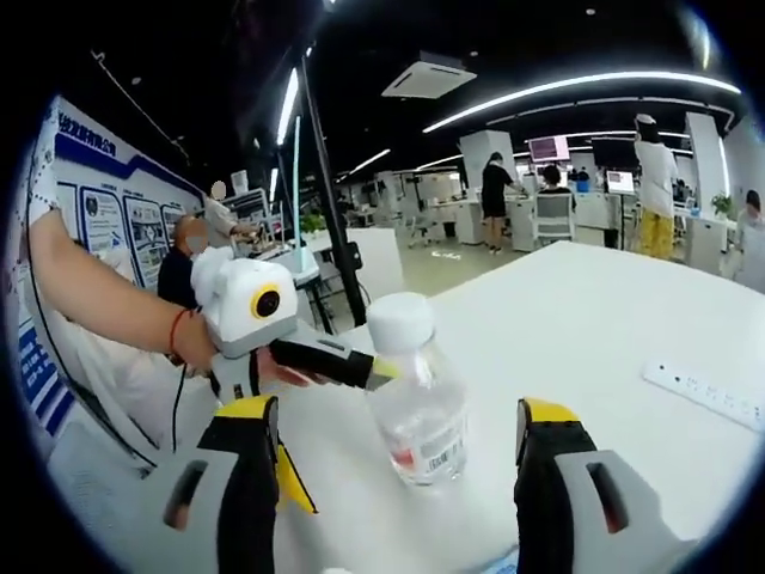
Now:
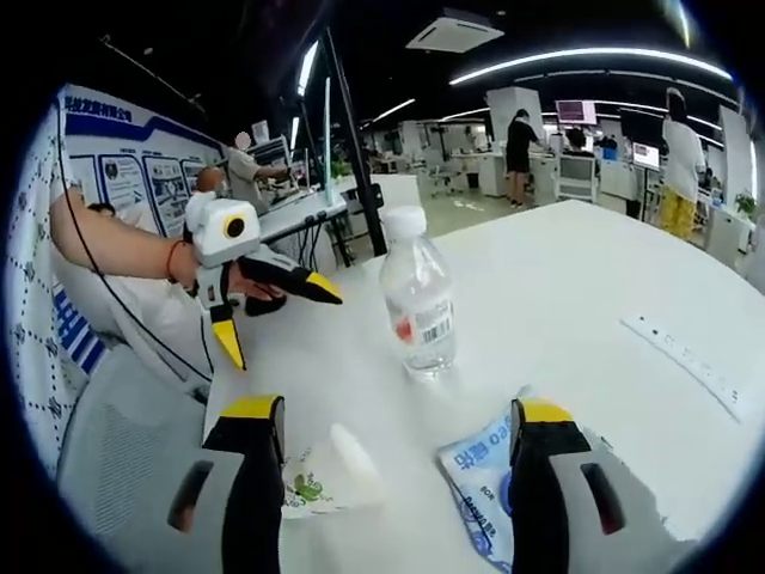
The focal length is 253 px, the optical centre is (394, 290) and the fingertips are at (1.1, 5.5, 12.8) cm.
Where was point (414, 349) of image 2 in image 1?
[416, 474]
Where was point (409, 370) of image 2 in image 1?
[409, 484]
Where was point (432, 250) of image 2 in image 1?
[437, 355]
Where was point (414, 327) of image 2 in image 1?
[417, 457]
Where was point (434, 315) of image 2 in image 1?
[445, 440]
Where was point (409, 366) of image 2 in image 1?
[409, 481]
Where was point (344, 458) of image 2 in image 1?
out of view
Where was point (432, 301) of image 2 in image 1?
[442, 428]
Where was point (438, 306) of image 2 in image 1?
[450, 430]
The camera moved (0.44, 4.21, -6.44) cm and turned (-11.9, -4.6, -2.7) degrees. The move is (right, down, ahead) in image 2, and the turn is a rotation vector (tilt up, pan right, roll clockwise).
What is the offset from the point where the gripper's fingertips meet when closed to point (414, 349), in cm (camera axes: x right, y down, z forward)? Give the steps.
Match in image 1: (416, 474)
Lens distortion: too large to triangulate
Depth ≈ 22.6 cm
Right of the camera = (x - centre x) * depth / focal length = (414 - 394) * 22.6 / 253 = 1.8 cm
Down from the camera = (y - centre y) * depth / focal length = (349 - 290) * 22.6 / 253 = 5.3 cm
Offset = (right, down, depth) - fingertips = (1.8, 5.3, 22.6) - (1.1, 5.5, 12.8) = (0.7, -0.2, 9.8) cm
Between the fingers? no
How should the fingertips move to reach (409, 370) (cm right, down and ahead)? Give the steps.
Match in image 1: (409, 484)
Lens distortion: too large to triangulate
Depth ≈ 26.2 cm
Right of the camera ≈ 1.6 cm
Down from the camera ≈ 8.6 cm
Offset = (right, down, depth) - fingertips = (1.6, 8.6, 26.2) - (1.1, 5.5, 12.8) = (0.5, 3.1, 13.4) cm
Between the fingers? no
